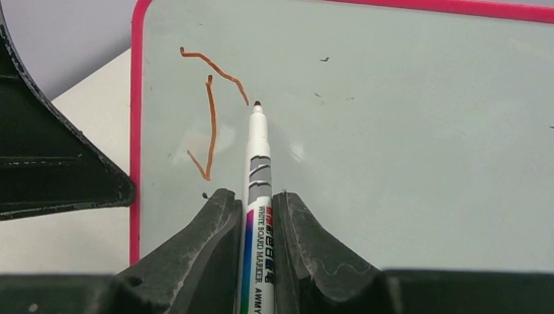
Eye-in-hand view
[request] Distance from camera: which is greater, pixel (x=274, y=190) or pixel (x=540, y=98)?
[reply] Pixel (x=274, y=190) is deeper.
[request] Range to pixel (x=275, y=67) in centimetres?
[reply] Pixel (x=275, y=67) sits about 21.2 cm away.
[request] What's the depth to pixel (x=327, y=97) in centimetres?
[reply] Pixel (x=327, y=97) sits about 21.1 cm away.
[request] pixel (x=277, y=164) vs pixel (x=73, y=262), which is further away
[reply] Pixel (x=73, y=262) is further.
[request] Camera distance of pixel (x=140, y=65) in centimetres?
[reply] 22.5 cm from the camera.
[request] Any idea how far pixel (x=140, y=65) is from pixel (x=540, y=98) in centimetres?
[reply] Best guess: 19.0 cm.
